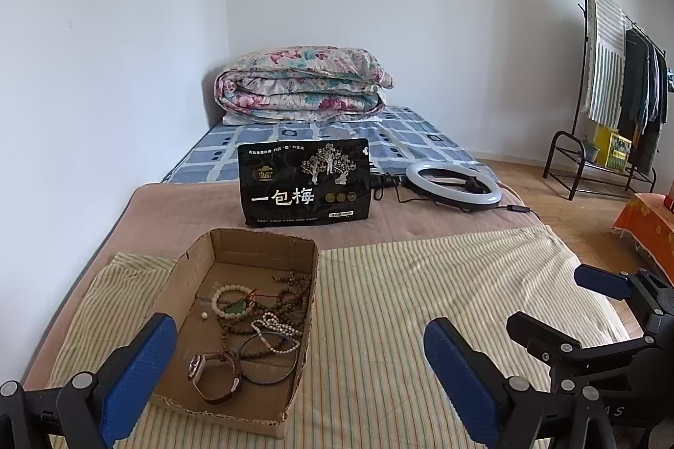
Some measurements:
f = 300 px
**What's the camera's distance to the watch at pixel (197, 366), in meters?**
About 0.284 m

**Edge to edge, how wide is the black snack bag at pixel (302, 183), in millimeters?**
About 154 mm

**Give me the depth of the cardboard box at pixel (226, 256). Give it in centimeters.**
About 45.4 cm

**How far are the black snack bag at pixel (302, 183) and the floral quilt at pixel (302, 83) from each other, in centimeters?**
About 79.8 cm

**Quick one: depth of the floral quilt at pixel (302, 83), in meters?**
About 1.140 m

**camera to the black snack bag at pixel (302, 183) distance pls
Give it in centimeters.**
About 53.8 cm

